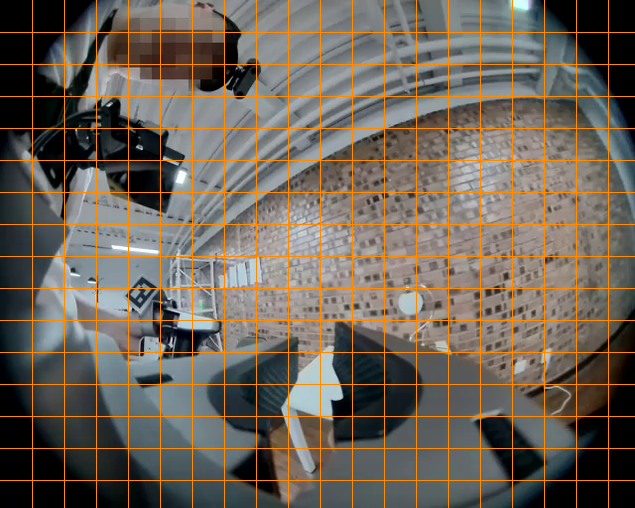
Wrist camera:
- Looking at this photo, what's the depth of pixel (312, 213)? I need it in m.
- 1.32 m
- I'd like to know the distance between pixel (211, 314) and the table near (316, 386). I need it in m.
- 2.50 m
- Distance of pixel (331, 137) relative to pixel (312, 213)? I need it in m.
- 0.84 m
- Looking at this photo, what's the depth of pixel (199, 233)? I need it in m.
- 3.01 m
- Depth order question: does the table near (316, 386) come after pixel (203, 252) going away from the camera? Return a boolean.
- False
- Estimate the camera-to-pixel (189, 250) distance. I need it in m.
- 3.47 m
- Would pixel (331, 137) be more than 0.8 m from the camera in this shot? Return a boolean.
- True
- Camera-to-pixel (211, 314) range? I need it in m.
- 2.21 m
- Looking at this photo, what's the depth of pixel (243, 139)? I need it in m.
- 1.46 m
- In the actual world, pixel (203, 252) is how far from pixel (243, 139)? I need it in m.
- 2.39 m
